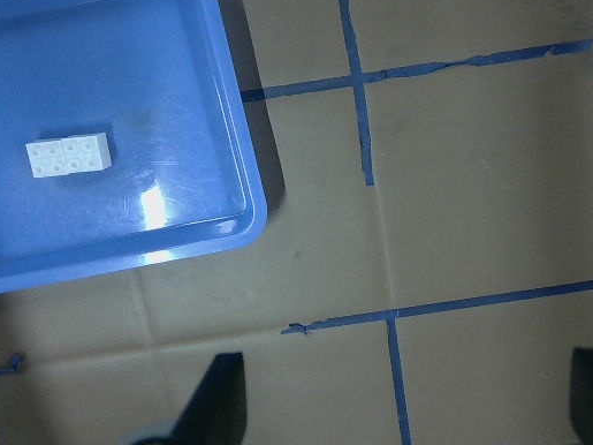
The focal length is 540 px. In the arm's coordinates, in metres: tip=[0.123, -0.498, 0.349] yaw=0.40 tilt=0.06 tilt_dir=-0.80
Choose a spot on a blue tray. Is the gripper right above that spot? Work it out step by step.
Blue tray: pixel (111, 46)
Where the gripper would land: (369, 166)
Error right in the image ≈ -0.230 m
Error up in the image ≈ 0.117 m
Image right, in the arm's axes = (cos(yaw), sin(yaw)) = (cos(0.40), sin(0.40)) = (0.921, 0.389)
Image up, in the arm's axes = (-sin(yaw), cos(yaw)) = (-0.389, 0.921)
Move = error right * image right + error up * image up = -0.230 * (0.921, 0.389) + 0.117 * (-0.389, 0.921) = (-0.257, 0.018) m
Goal = tip + move = (0.123, -0.498) + (-0.257, 0.018) = (-0.134, -0.480) m
Distance to move = sqrt((-0.257)^2 + 0.018^2) = 0.258 m
Lined up (within 0.02 m)? 0.258 >= 0.02, so no
